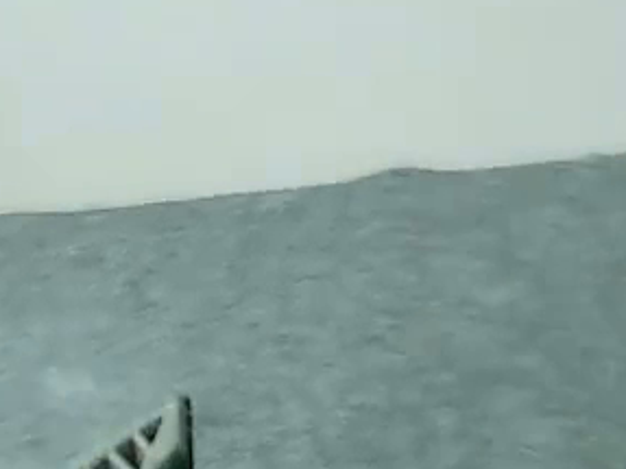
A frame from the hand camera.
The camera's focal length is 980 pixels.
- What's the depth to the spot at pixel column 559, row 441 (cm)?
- 37.7 cm.
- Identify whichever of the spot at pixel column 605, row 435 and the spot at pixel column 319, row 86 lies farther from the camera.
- The spot at pixel column 319, row 86.
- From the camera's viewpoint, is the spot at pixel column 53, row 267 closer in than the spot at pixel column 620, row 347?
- No.
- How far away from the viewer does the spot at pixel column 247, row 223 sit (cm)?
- 56.7 cm.
